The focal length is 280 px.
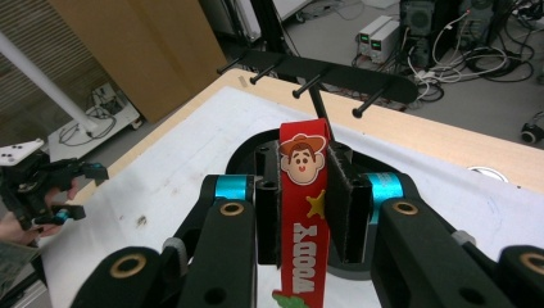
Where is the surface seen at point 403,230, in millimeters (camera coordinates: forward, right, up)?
(61, 29, -17)

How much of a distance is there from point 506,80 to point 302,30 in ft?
4.628

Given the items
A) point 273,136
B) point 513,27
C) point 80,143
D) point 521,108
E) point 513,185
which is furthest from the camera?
point 80,143

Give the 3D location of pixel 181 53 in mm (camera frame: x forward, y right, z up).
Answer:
(1883, -611, 680)

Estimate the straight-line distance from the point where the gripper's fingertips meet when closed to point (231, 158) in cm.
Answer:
35.9

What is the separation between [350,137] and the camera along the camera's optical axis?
448 millimetres

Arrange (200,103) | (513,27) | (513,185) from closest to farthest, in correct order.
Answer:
(513,185) < (200,103) < (513,27)

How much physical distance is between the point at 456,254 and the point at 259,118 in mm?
516

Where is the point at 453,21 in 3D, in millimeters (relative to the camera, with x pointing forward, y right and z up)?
(1272, 836, 609)

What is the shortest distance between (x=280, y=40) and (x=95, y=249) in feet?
4.070

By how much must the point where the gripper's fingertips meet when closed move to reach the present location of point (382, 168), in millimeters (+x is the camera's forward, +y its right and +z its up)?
(254, 137, -13)

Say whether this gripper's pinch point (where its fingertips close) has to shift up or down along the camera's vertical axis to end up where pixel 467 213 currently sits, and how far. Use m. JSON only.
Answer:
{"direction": "down", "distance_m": 0.062}

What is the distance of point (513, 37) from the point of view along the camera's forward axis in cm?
137.3

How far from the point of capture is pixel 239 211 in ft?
0.223

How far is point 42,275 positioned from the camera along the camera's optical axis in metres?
0.488

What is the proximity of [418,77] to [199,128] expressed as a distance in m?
1.217

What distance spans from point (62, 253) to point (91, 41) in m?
1.480

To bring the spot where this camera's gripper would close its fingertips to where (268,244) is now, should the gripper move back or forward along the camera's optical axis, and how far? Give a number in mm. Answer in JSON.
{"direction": "back", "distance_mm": 32}

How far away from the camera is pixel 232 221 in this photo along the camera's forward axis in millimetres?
64

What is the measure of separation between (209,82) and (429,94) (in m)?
1.471

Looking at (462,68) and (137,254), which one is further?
(462,68)

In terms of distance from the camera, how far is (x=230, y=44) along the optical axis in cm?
243.6

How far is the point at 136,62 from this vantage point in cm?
173.6

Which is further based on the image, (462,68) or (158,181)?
(462,68)

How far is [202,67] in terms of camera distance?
2.015 meters

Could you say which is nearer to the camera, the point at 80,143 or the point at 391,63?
the point at 391,63

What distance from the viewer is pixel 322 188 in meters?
0.096
